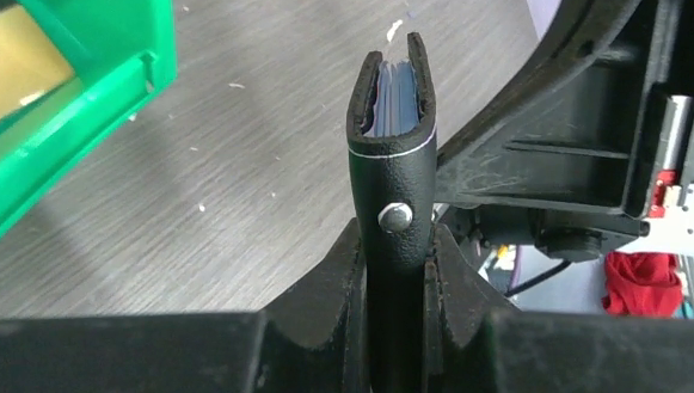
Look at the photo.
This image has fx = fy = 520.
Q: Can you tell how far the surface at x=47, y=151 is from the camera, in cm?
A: 20.8 centimeters.
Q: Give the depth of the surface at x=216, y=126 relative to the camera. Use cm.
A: 30.6 centimeters.
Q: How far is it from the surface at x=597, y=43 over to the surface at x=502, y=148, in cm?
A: 5.1 centimeters.
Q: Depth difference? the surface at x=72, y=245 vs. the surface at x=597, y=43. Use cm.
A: 7.6 centimeters.
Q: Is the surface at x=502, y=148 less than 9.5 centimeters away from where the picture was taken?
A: No.
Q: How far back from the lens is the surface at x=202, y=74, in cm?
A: 30.1 centimeters.
